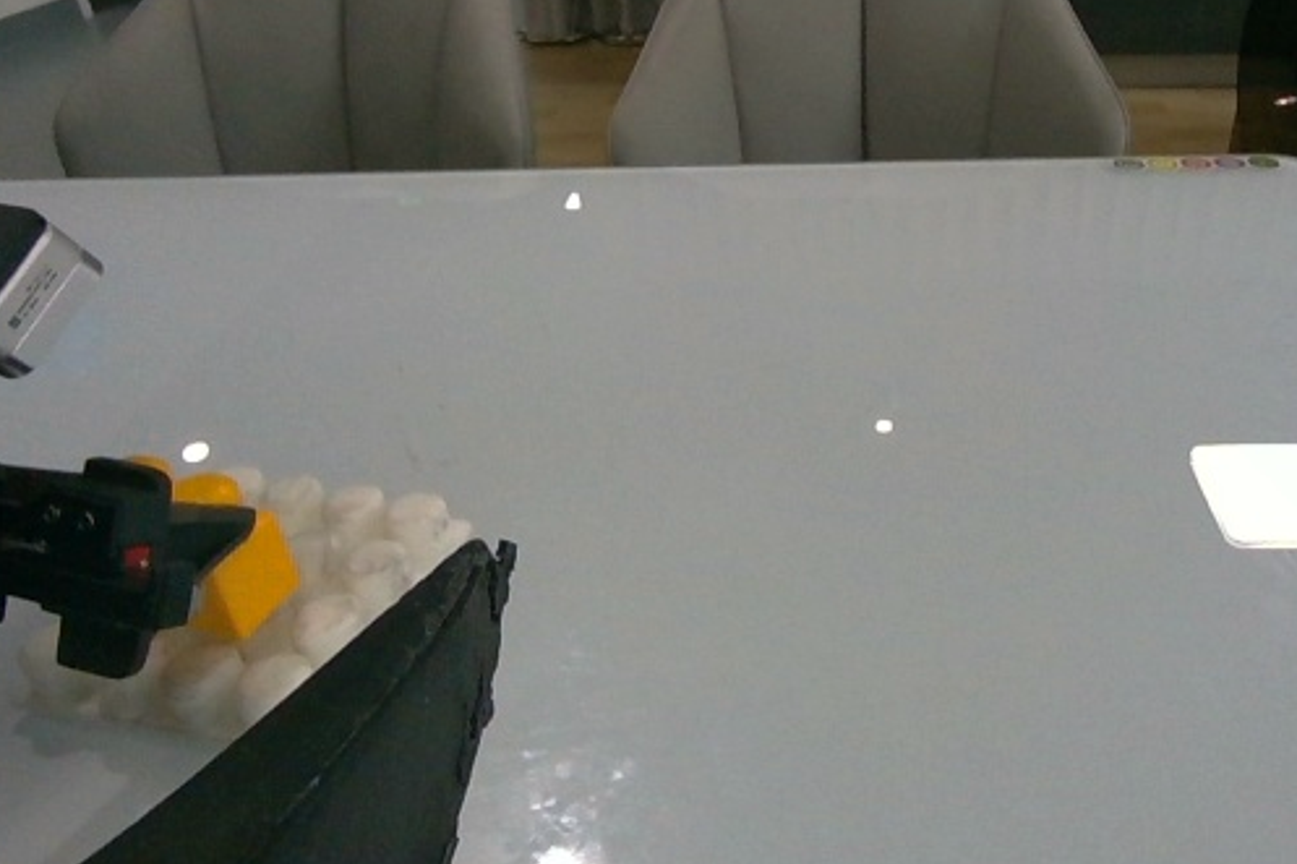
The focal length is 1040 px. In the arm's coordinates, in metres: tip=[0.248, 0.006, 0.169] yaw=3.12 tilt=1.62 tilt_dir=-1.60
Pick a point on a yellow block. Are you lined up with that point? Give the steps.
Yellow block: pixel (246, 588)
Going straight down, the gripper lands: below the picture
Error right in the picture ≈ -0.218 m
Error up in the picture ≈ 0.210 m
Picture right, in the arm's axes = (cos(yaw), sin(yaw)) = (cos(3.12), sin(3.12)) = (-1.000, 0.022)
Picture up, in the arm's axes = (-sin(yaw), cos(yaw)) = (-0.022, -1.000)
Move = error right × picture right + error up × picture up = -0.218 × (-1.000, 0.022) + 0.210 × (-0.022, -1.000) = (0.213, -0.215) m
Goal = tip + move = (0.248, 0.006) + (0.213, -0.215) = (0.461, -0.209) m
Distance to move = √(0.213² + (-0.215)²) = 0.303 m
Lined up (within 0.02 m)? 0.303 ≥ 0.02, so no
